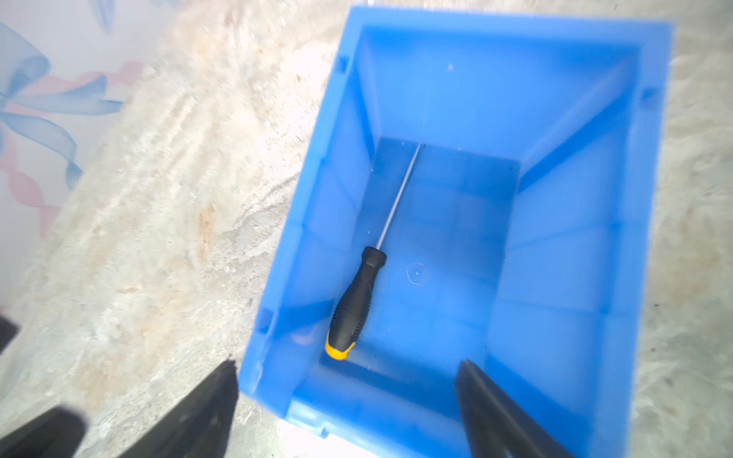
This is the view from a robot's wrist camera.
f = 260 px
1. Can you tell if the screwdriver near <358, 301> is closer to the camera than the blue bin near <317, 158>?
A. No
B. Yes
A
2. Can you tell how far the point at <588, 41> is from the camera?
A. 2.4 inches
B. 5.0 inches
B
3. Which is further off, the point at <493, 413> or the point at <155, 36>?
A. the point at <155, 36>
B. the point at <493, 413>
A
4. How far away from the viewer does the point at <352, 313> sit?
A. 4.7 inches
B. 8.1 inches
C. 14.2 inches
B
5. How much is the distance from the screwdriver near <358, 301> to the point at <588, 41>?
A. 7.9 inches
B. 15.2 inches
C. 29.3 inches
A
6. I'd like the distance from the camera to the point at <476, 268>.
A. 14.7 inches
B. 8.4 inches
B
